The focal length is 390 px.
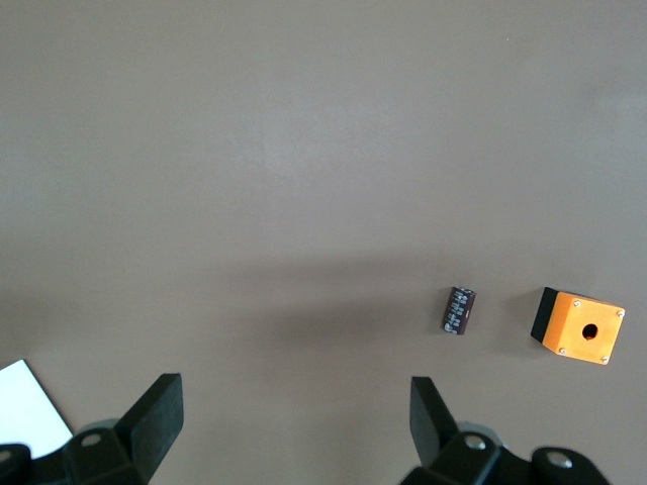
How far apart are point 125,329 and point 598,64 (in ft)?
2.439

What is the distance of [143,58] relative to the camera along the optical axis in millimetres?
505

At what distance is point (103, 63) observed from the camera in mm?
505

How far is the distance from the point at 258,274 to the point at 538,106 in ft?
1.453

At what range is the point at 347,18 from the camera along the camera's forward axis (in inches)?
19.77

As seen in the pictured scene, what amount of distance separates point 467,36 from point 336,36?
172 mm

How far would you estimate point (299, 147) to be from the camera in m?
0.523

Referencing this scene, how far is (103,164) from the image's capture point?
1.715 feet

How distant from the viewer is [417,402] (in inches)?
5.47

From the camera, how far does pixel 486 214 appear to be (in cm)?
54.0

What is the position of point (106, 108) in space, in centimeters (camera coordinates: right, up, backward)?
(-29.0, 17.9, -51.3)

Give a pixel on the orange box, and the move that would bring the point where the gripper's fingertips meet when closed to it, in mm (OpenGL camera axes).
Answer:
(578, 325), offset (336, -46, -335)

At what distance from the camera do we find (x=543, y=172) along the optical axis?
0.533 metres

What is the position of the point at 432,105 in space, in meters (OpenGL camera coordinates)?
(0.141, 0.184, -0.519)

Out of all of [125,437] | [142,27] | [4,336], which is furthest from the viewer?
[4,336]

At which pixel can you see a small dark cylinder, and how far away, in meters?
(460, 310), 0.530 meters

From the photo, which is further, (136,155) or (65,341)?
(65,341)

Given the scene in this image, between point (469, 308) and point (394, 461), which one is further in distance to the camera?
point (394, 461)

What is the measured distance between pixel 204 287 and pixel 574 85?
0.573 meters
